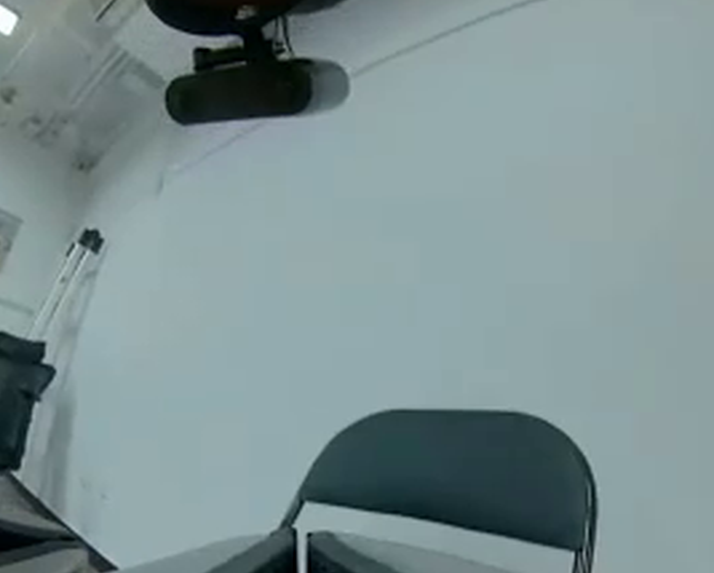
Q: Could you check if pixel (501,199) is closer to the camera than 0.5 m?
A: no
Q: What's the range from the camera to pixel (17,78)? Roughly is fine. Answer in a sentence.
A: The distance between the camera and pixel (17,78) comes out to 2.4 m.
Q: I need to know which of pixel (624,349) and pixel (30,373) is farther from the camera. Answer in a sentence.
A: Measured from the camera, the farther of pixel (624,349) and pixel (30,373) is pixel (30,373).
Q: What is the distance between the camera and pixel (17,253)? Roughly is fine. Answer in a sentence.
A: Pixel (17,253) lies at roughly 2.8 m from the camera.
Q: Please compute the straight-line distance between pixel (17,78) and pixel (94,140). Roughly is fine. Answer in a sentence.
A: Taking depth into account, pixel (17,78) and pixel (94,140) are 0.9 m apart.
